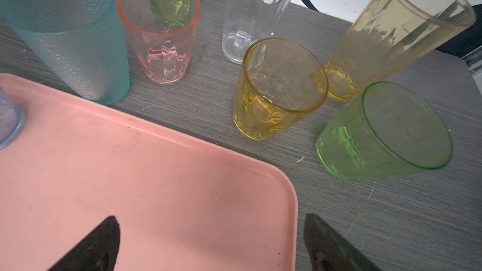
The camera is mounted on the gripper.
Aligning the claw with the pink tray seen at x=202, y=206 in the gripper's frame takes 0.9 centimetres to the left and 8.7 centimetres down.
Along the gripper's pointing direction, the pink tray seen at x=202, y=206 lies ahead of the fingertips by 7.8 centimetres.
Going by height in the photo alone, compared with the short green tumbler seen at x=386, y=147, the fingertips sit lower.
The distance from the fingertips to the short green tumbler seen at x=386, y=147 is 16.1 centimetres.
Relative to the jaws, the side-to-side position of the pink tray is 0.9 centimetres to the left.
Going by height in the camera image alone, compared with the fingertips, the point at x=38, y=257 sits lower.
